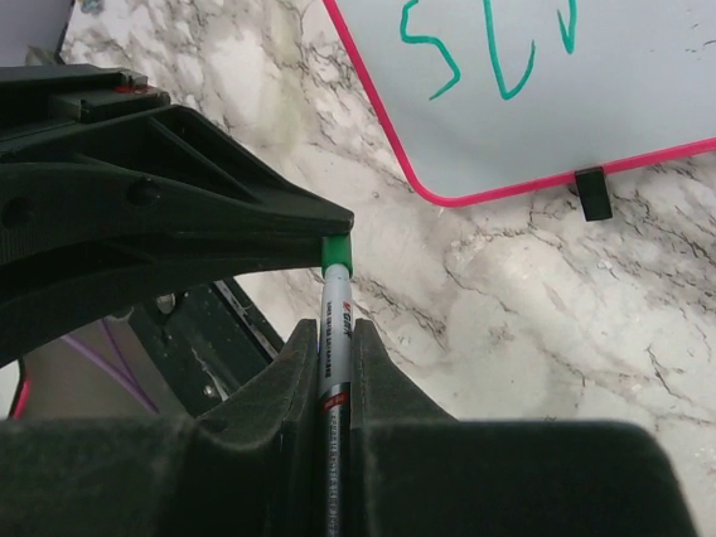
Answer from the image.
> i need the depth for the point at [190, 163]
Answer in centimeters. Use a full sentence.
In camera coordinates, the point at [190, 163] has a depth of 17.0cm.
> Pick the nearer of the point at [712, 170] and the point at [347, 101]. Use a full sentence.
Of the point at [712, 170] and the point at [347, 101], the shallower in depth is the point at [712, 170].
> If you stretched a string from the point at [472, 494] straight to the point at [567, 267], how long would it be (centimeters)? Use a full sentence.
Going straight from the point at [472, 494] to the point at [567, 267] covers 27.2cm.
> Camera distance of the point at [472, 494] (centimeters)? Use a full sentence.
The point at [472, 494] sits 3.5cm from the camera.
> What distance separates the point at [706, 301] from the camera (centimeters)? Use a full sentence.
Seen from the camera, the point at [706, 301] lies at a depth of 24.7cm.
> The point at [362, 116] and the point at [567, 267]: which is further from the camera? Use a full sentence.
Comparing the point at [567, 267] and the point at [362, 116], the more distant object is the point at [362, 116].
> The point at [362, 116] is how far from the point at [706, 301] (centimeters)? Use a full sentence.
The point at [706, 301] and the point at [362, 116] sit about 23.6cm from each other.
